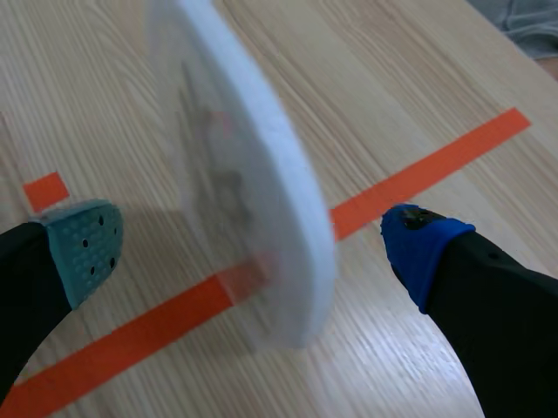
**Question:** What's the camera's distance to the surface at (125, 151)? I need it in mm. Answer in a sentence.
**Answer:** In camera coordinates, the surface at (125, 151) has a depth of 212 millimetres.

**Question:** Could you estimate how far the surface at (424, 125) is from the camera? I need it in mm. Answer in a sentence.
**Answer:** Measured from the camera, the surface at (424, 125) is 252 millimetres away.

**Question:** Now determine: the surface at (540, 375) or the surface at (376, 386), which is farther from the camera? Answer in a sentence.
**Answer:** Of the surface at (540, 375) and the surface at (376, 386), the one sitting further away is the surface at (376, 386).

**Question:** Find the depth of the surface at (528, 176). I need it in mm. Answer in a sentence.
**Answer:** The range from the camera to the surface at (528, 176) is 243 millimetres.

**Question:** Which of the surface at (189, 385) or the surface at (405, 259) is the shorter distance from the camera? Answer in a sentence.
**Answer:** When the surface at (189, 385) and the surface at (405, 259) are compared by distance to the camera, the closer is the surface at (405, 259).

